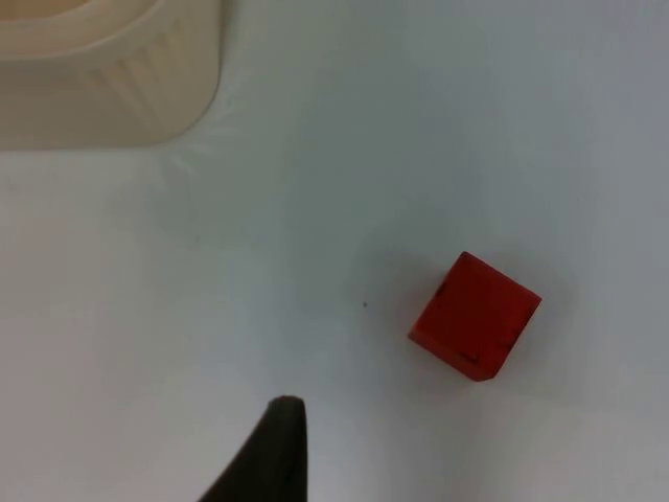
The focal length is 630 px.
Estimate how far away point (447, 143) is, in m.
0.419
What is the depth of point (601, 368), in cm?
38.3
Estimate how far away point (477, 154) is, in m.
0.417
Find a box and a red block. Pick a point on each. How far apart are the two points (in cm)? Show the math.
Box: pixel (115, 73), depth ≈ 31.7 cm
Red block: pixel (476, 314), depth ≈ 33.7 cm
Difference in the image plane ≈ 21.9 cm
Depth difference = 33.7 - 31.7 = 2.0 cm
Straight-line distance = √(difference in the image plane² + depth difference²) = √(21.9² + 2.0²) = 22.0 cm
